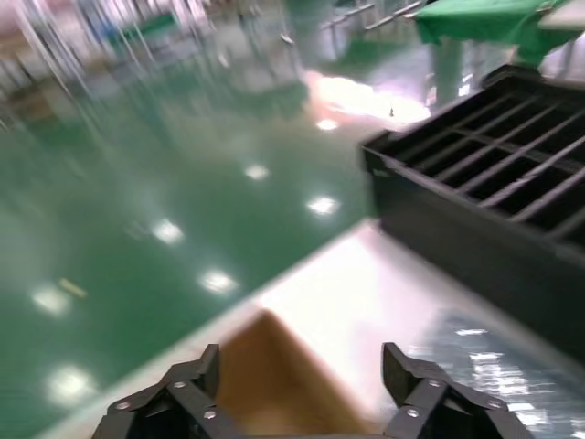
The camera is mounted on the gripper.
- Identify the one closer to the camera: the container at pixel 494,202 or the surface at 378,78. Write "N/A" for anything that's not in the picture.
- the container at pixel 494,202
